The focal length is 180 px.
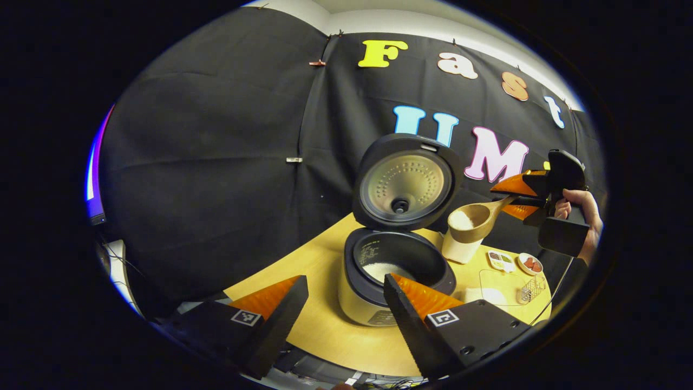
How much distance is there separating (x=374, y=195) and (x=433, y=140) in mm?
185

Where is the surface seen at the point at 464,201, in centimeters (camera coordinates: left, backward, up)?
(-58.8, -73.3, -1.8)

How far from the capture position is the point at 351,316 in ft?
0.864

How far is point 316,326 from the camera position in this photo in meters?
0.263

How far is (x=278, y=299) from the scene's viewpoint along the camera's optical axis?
9.1cm

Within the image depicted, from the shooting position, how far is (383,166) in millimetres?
326

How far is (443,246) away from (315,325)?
1.882 feet

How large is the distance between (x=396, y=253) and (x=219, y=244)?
2.425 ft

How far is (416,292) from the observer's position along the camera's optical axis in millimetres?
100

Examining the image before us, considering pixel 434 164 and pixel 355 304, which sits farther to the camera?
pixel 434 164

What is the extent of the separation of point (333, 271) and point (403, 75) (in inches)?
43.52

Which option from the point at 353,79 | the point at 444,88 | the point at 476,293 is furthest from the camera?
the point at 353,79

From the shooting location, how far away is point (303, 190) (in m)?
0.999

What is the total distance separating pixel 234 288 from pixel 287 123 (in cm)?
86.0

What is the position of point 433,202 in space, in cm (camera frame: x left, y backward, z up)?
(-20.7, -38.5, -1.3)

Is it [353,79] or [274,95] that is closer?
[274,95]

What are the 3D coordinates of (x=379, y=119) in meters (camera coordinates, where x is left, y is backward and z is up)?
(-0.166, -0.819, 0.468)

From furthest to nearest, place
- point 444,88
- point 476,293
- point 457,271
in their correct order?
1. point 444,88
2. point 457,271
3. point 476,293

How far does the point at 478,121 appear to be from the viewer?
2.009 ft

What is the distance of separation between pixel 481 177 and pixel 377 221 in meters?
0.679

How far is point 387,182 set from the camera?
36.0 centimetres

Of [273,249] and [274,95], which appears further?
[273,249]

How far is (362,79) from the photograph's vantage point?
79.4 cm
